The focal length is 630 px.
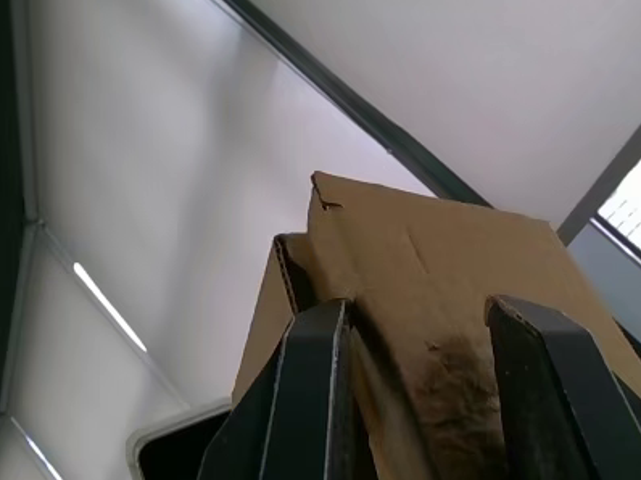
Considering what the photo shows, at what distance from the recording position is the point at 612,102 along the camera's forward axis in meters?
0.697

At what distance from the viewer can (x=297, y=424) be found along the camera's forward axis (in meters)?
0.067

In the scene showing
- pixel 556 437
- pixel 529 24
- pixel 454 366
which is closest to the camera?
pixel 556 437

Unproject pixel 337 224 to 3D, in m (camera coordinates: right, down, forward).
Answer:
(0.003, -0.003, 0.117)

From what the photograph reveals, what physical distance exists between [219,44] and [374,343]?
93.2cm

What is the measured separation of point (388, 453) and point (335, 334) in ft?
0.078

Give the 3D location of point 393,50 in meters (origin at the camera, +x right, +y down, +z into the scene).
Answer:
(0.097, -0.248, 0.832)

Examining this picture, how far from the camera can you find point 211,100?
101.8 cm

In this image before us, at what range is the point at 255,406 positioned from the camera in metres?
0.071

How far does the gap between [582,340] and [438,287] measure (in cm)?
4.2

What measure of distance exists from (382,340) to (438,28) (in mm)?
752

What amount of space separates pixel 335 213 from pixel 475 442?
0.050 m

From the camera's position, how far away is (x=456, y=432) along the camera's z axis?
8.7 centimetres

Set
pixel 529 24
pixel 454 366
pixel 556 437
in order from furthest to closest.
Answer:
pixel 529 24, pixel 454 366, pixel 556 437

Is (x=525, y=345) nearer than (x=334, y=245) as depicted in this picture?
Yes

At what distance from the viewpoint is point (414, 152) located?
33.24 inches

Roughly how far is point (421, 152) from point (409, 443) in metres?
0.782

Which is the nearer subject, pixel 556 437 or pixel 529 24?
pixel 556 437

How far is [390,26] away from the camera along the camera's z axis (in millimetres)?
821

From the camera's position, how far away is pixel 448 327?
0.105m

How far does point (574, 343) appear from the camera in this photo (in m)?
0.074

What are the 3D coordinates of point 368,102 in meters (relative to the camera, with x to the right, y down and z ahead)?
(0.068, -0.192, 0.889)
